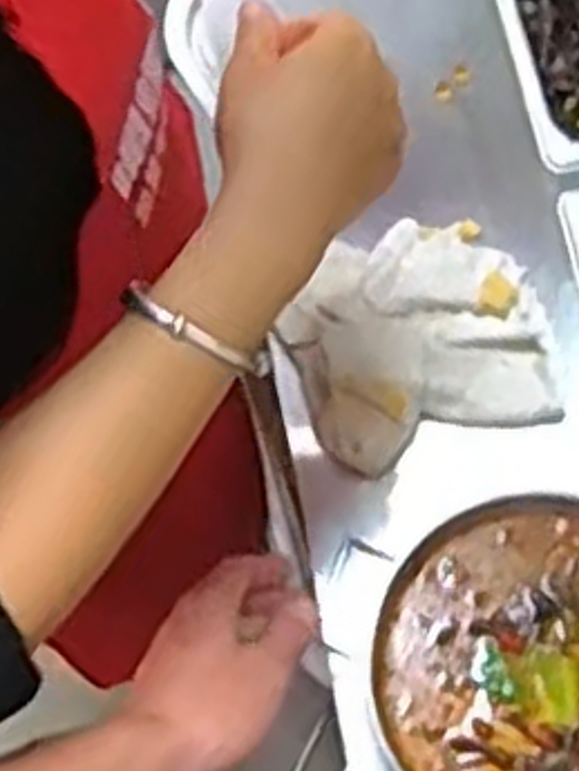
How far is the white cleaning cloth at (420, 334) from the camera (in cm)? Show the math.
Opposite edges: (298, 385), (541, 306)
Actual size ≈ 15.2 cm
Size in pixels = √((541 − 298)² + (385 − 306)²) = 256 px
Focal length ≈ 1360 px
Distance from the camera = focal length × actual size / size in pixels = 1360 × 15.2 / 256 = 80.8 cm
